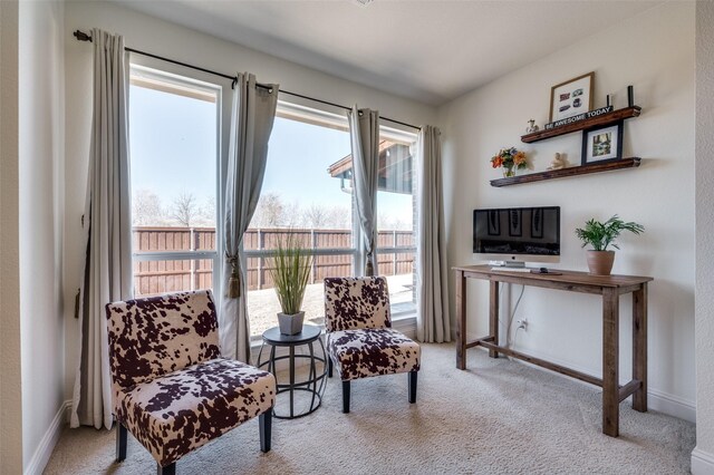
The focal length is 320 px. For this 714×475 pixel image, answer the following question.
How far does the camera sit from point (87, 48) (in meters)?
2.03

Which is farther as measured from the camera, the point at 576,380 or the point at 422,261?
the point at 422,261

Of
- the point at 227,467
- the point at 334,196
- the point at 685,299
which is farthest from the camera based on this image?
the point at 334,196

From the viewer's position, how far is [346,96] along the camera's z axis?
306 centimetres

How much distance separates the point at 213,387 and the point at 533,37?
3138 millimetres

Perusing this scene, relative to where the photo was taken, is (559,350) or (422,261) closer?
(559,350)

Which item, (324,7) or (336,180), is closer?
(324,7)

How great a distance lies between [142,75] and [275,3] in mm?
1055

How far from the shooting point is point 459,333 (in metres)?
2.77

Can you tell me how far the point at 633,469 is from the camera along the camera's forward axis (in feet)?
5.08

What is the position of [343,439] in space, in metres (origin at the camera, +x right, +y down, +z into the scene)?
(-0.08, 1.13, 1.79)

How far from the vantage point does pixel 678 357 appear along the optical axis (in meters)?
2.00

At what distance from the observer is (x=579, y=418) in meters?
1.98

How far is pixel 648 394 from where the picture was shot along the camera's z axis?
212 centimetres

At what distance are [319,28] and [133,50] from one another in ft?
4.12

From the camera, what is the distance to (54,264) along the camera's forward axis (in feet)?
5.86

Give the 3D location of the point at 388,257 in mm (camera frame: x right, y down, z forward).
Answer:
(347, 213, 3490)

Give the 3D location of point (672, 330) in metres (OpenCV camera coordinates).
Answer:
(2.00, 0.59, 2.03)

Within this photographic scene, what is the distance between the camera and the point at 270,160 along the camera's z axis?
2715 millimetres

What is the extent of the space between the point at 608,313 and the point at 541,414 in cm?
76

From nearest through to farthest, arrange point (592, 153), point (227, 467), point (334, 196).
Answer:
point (227, 467) → point (592, 153) → point (334, 196)

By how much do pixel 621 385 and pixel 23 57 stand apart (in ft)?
12.7

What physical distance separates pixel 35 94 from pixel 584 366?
3809 mm
